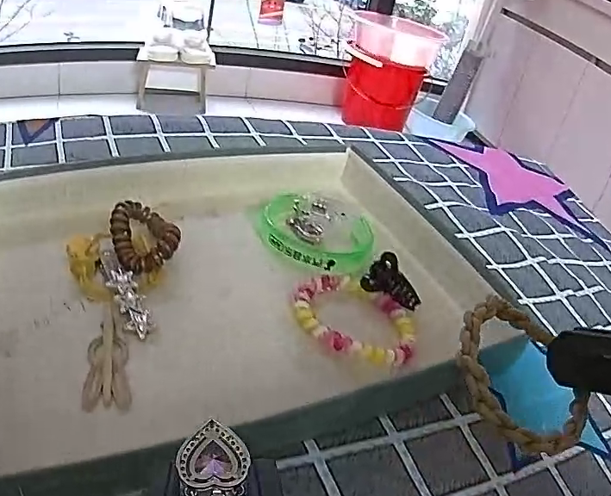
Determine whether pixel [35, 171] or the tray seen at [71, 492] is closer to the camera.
That would be the tray seen at [71, 492].
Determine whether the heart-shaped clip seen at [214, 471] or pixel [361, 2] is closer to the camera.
That would be the heart-shaped clip seen at [214, 471].
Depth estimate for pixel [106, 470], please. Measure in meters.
I'd say 0.164m.
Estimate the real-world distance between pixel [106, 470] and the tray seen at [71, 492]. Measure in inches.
Around 0.7in.
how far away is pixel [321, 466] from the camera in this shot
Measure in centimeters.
I'd say 21.9cm.
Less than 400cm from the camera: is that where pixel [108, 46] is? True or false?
True
